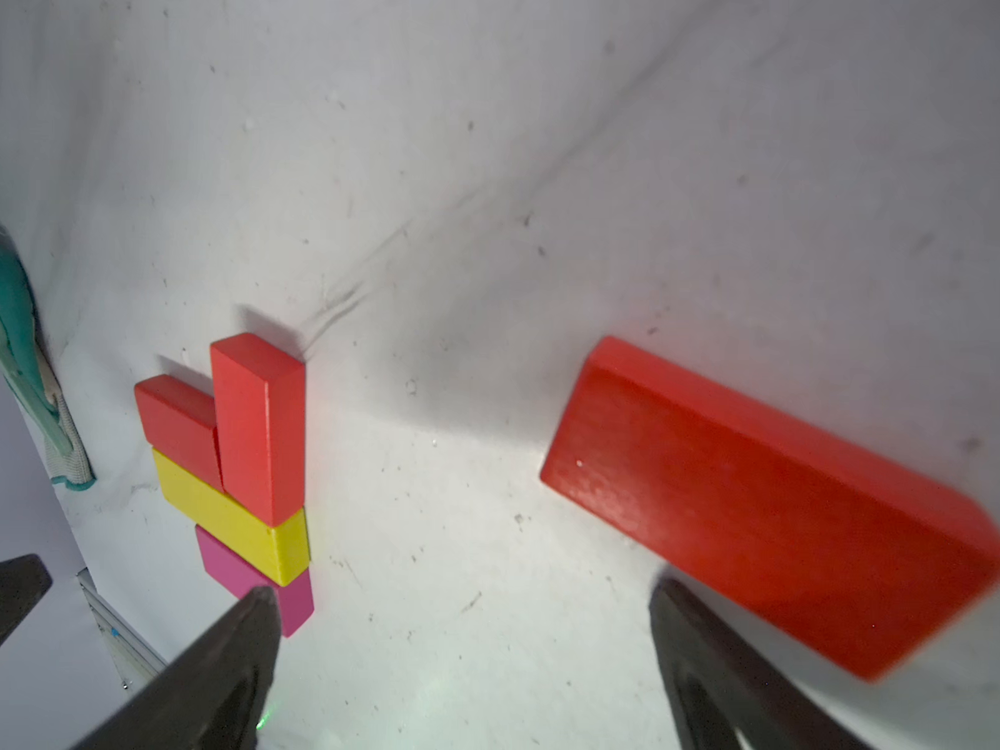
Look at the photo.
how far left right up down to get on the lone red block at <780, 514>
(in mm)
49 millimeters to the right and 40 millimeters up, roughly.
